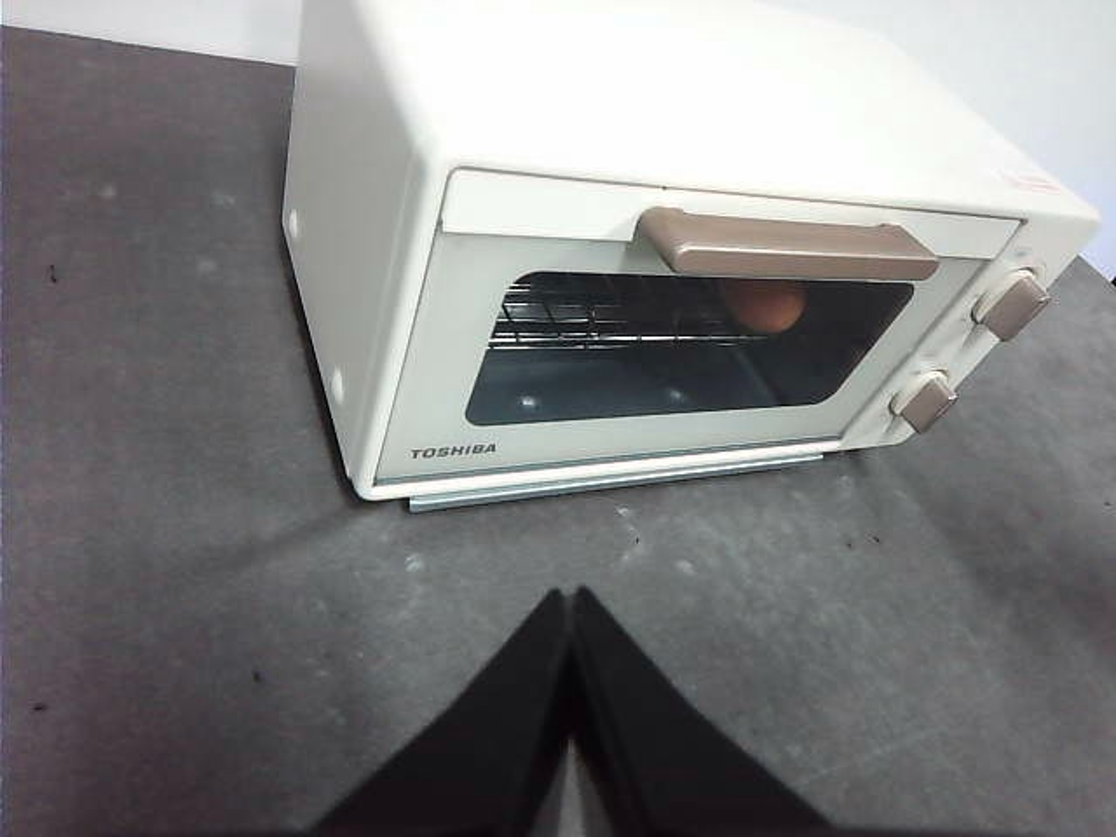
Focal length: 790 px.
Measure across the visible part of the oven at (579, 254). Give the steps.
Real size ≈ 41.1 cm
Opposite edges: (292, 254), (1071, 254)
Size in the image = 1071 − 292 = 779 px
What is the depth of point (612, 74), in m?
0.323
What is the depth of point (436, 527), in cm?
39.3
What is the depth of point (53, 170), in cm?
48.0
